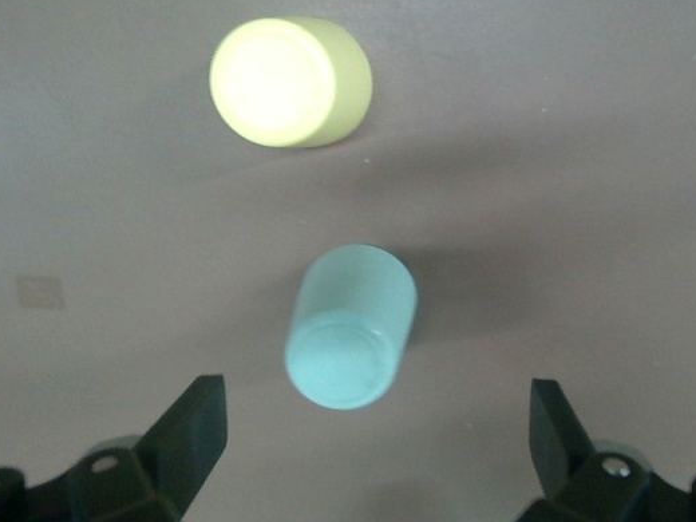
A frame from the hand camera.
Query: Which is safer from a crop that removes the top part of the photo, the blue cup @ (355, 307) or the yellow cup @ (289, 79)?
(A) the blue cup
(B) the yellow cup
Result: (A)
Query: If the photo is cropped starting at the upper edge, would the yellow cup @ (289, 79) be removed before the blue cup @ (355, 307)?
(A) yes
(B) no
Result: (A)
